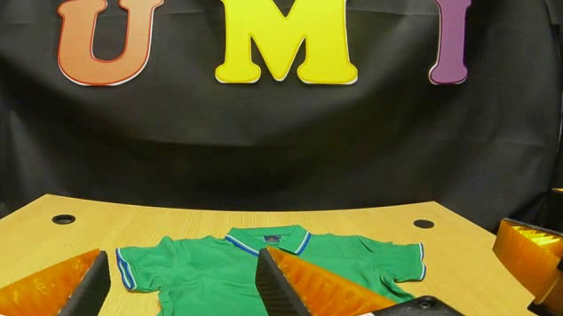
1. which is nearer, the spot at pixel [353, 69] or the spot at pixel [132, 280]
The spot at pixel [132, 280].
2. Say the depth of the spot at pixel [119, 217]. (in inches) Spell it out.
Twenty-two inches.
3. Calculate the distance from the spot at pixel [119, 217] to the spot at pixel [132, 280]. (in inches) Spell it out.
Ten inches.
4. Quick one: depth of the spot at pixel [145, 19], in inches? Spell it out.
Twenty-two inches.
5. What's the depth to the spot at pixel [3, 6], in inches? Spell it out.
Sixteen inches.
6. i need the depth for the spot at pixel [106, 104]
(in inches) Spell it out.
Twenty-three inches.
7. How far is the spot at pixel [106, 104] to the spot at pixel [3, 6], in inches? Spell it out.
Twenty-one inches.
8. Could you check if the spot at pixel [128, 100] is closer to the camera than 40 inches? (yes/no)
Yes.
